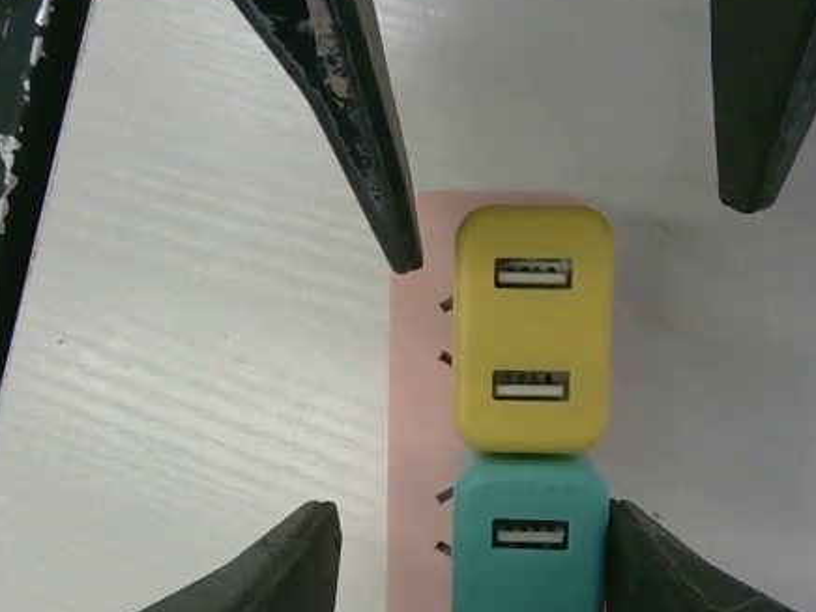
### How long do you think the plug at (530, 294) is? Roughly is fine. Tell me briefly.
My estimate is 4 cm.

### Is the plug at (530, 294) small enough across to fit a 1 cm opening? Return a boolean.
false

### Please estimate how far the plug at (530, 294) lies from the teal charger at (530, 500). Roughly is fine. Tell me briefly.
I'd say 3 cm.

### Quick one: depth of the teal charger at (530, 500)? Roughly is fine. Tell me briefly.
Estimated at 13 cm.

